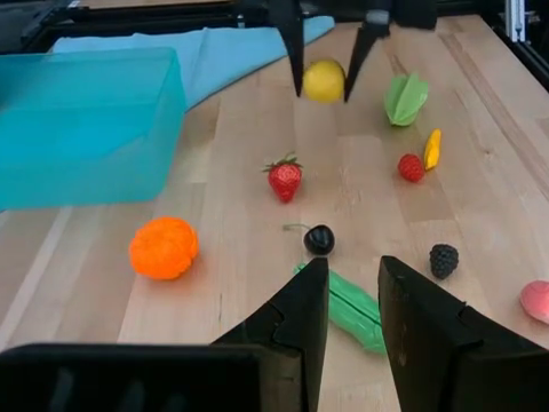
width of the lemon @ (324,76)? Probably around 4.0 cm.
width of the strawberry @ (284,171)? Probably around 3.0 cm.
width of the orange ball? Probably around 4.8 cm.
